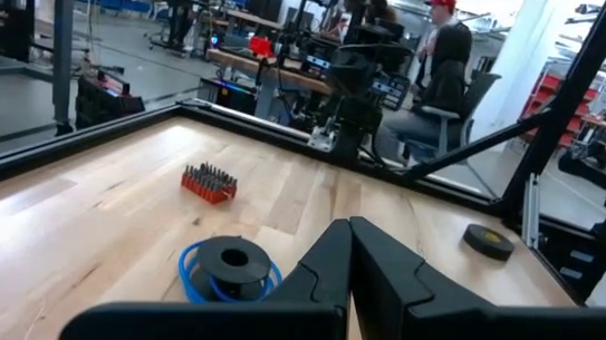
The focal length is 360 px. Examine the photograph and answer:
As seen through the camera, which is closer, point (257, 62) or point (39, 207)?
point (39, 207)

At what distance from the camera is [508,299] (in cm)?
45.8

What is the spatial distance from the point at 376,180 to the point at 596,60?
0.448 m

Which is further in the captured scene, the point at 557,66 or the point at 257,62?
the point at 557,66

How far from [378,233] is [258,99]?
2.297m

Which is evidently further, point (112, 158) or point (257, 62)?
point (257, 62)

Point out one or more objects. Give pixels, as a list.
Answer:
- cord (185, 273)

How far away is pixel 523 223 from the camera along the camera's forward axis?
68.5 cm

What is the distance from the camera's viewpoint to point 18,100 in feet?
8.486

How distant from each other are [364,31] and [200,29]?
18.476ft

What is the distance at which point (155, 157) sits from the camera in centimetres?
55.8

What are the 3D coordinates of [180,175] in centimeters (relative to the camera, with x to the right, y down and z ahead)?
(-17.6, 0.8, 52.5)

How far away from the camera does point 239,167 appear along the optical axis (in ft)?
1.997

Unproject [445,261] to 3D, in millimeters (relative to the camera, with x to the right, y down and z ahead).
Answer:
(203, 130, 507)

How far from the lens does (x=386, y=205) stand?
63.7 centimetres

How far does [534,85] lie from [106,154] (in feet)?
18.415

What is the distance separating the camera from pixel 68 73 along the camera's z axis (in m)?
2.038

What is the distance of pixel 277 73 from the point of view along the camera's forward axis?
2.150m
